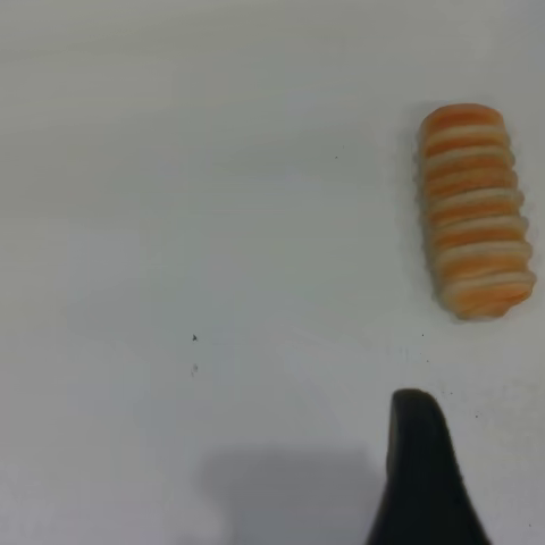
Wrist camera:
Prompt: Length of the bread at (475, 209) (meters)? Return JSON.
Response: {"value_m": 0.149}

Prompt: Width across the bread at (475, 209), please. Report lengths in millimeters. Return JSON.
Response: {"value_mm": 63}

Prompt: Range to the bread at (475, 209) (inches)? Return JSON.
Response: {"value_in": 17.7}

